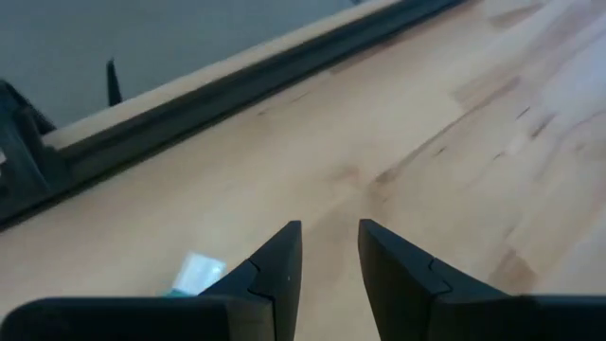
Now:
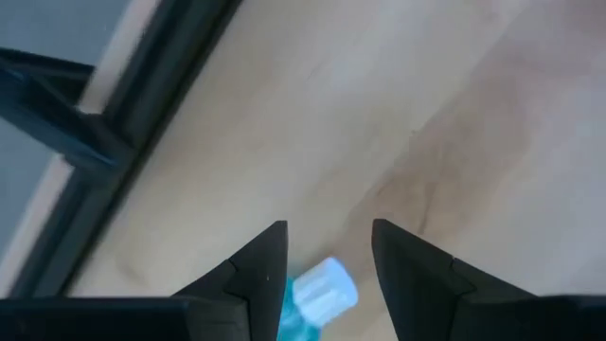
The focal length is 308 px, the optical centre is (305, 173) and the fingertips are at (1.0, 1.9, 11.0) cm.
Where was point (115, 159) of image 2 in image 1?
[50, 184]
